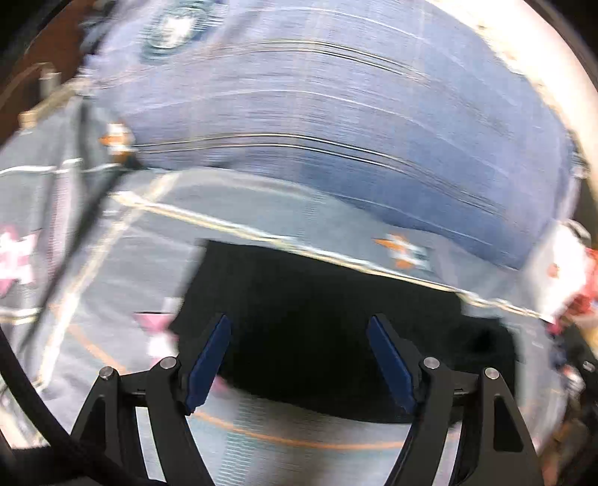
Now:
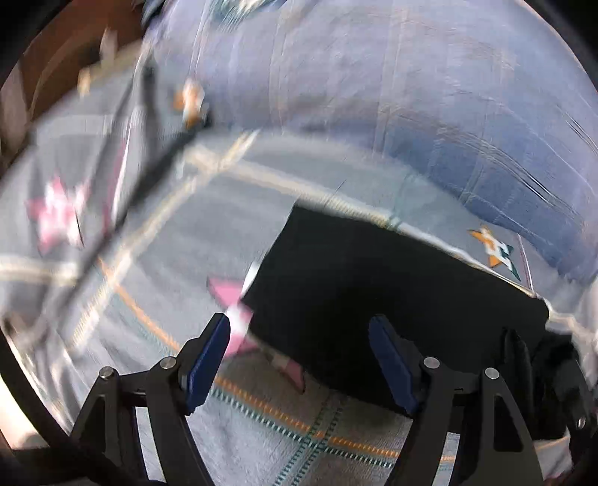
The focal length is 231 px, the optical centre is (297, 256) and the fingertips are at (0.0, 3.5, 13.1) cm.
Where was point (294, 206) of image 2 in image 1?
[208, 240]
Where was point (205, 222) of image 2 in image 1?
[134, 262]
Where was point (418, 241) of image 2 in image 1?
[317, 258]
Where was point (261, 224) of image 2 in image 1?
[182, 260]
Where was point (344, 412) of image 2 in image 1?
[266, 413]
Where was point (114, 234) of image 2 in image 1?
[60, 276]
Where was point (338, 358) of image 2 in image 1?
[260, 370]
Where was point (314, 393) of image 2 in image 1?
[237, 399]
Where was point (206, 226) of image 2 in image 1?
[135, 266]
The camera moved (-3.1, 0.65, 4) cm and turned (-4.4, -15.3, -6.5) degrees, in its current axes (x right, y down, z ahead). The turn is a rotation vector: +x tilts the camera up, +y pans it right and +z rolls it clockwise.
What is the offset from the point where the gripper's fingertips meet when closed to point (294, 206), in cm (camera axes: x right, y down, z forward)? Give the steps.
Same point in image 1: (208, 240)
Lens distortion: too large to triangulate
Depth by eye: about 27.2 cm
Right of the camera = (x - centre x) * depth / focal length = (294 - 297) * 27.2 / 231 = -0.4 cm
Down from the camera = (y - centre y) * depth / focal length = (206 - 256) * 27.2 / 231 = -5.9 cm
From the fingertips = (right, down, depth) - fingertips = (-0.4, -5.9, 27.2) - (0.0, 3.5, 13.1) = (-0.4, -9.4, 14.1) cm
Between the fingers? no
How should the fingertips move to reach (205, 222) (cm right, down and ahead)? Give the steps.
Same point in image 1: (134, 262)
Lens distortion: noticeable, but triangulation still works here
Corrected for the turn = (134, 262) rotated by (4.4, 15.3, 6.5) degrees = (214, 232)
Parallax in y = 232 - 222 = 10 px
Pixels from centre = 232 - 256 = -24 px
Depth = (focal length * move down - pixels from centre * move ahead) / parallax = (231 * 0.65 - (-24) * 4) / 10 = (150.15 - (-96)) / 10 = 246.15 / 10 = 24.6 cm
Right of the camera: about -10.5 cm
Down from the camera: about -3.8 cm
From the fingertips = (right, down, depth) - fingertips = (-10.5, -3.8, 24.6) - (0.0, 3.5, 13.1) = (-10.5, -7.3, 11.5) cm
Between the fingers? no
